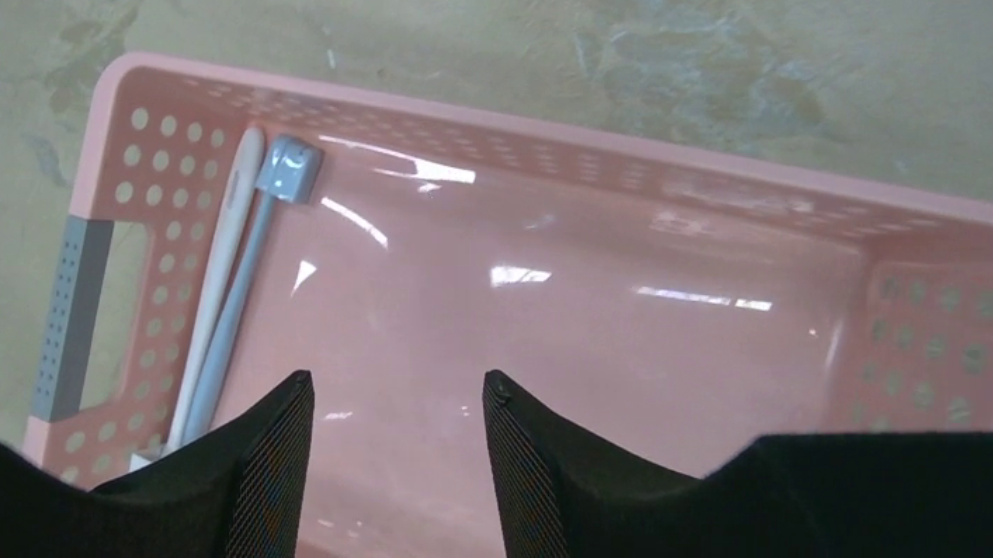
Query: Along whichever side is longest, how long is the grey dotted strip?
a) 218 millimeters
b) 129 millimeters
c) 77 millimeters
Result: c
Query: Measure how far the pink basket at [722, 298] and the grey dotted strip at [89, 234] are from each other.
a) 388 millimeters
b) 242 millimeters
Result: b
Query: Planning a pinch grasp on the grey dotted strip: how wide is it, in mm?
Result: 16 millimeters
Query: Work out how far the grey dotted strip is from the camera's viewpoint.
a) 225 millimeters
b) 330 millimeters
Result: a
